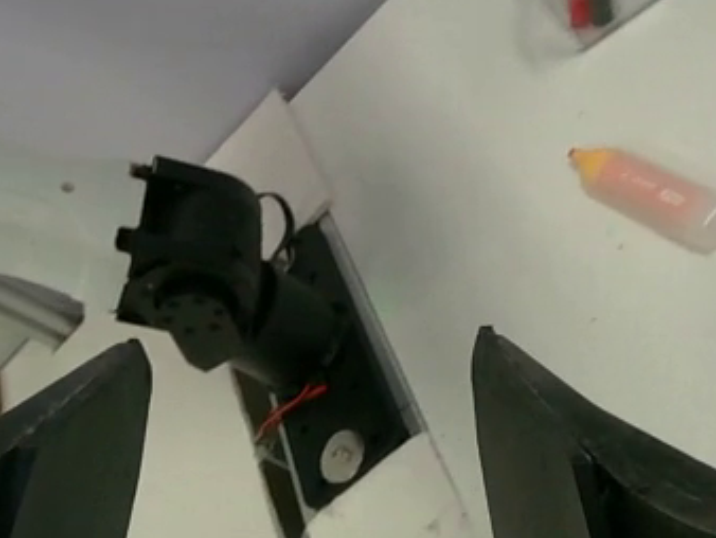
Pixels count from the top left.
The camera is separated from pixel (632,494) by 79mm.
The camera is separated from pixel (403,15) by 637mm.
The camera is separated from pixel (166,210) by 410mm.
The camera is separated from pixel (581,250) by 414mm.
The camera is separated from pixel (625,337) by 375mm.
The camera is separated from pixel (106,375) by 123mm.
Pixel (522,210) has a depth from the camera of 454mm.
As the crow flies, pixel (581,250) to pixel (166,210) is 205mm.
